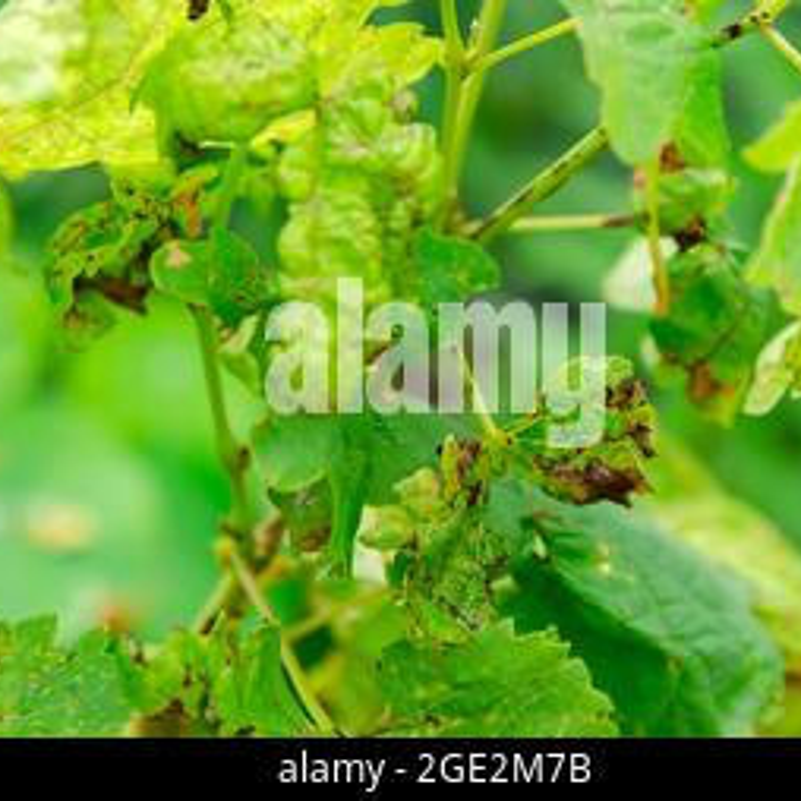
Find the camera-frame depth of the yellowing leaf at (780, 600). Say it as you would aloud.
One hundred twenty-two centimetres
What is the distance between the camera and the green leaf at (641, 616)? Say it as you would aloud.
One hundred nine centimetres
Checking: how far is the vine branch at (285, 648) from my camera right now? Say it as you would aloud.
One hundred six centimetres
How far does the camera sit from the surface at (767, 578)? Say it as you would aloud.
One hundred twenty-three centimetres
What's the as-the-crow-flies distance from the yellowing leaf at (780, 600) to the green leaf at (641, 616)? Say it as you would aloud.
Fourteen centimetres
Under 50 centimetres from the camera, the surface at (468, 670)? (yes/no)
No
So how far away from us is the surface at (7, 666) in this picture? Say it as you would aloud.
Ninety-seven centimetres
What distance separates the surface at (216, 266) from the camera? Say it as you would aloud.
Ninety-five centimetres
